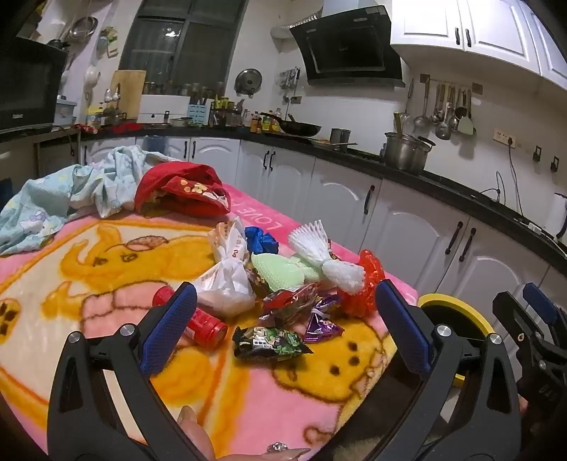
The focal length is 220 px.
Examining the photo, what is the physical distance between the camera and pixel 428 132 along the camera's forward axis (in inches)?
40.84

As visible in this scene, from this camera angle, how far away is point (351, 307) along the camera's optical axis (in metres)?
0.262

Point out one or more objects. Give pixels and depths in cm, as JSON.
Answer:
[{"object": "pink blanket", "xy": [106, 270], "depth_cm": 24.5}, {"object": "purple wrapper", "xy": [323, 321], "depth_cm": 24.7}, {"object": "red bottle", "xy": [207, 325], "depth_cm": 19.2}]

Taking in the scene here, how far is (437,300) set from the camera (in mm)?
410

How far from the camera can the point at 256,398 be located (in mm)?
152

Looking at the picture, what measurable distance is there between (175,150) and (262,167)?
651mm

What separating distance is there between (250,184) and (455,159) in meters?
1.429

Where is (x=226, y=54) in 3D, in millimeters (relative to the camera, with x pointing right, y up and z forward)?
(-597, 1784, 1710)

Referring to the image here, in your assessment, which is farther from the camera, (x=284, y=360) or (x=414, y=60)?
(x=414, y=60)

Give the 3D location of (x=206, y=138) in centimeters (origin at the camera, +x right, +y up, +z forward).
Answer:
(-58.1, 65.5, 148.0)

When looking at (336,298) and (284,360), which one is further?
(336,298)

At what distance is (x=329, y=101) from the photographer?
158.7 centimetres

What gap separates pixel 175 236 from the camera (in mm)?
381

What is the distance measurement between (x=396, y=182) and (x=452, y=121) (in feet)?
2.252

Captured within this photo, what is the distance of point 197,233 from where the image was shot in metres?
0.408

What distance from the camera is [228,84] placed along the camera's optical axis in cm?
184.5

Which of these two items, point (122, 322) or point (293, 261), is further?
point (293, 261)

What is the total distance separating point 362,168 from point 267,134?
31.33 inches
